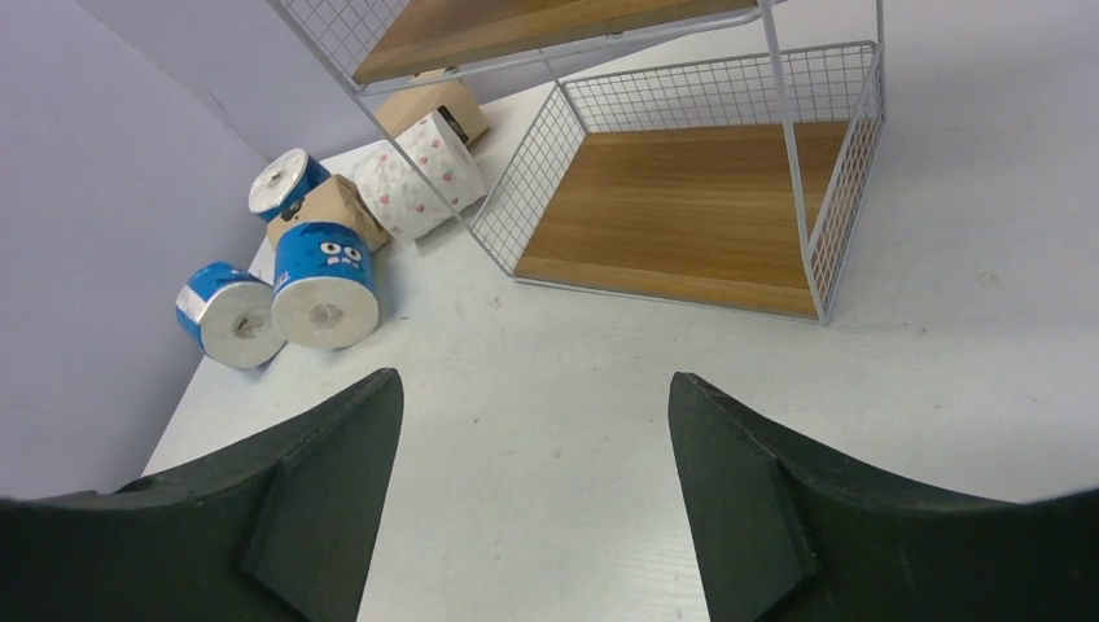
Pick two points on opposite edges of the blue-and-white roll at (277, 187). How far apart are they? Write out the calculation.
Physical size ≈ 11.0 cm
Opposite edges: (250, 210), (313, 159)
Apparent size = sqrt((313 - 250)^2 + (210 - 159)^2) = 81 px
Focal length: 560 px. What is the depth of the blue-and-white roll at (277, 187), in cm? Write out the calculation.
Depth = focal length * physical size / apparent size = 560 * 11.0 / 81 = 76.0 cm
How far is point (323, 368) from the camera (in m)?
0.663
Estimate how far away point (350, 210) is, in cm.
67.1
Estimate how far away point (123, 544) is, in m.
0.050
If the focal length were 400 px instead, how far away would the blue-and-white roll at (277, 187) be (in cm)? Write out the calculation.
Depth = focal length * physical size / apparent size = 400 * 11.0 / 81 = 54.3 cm
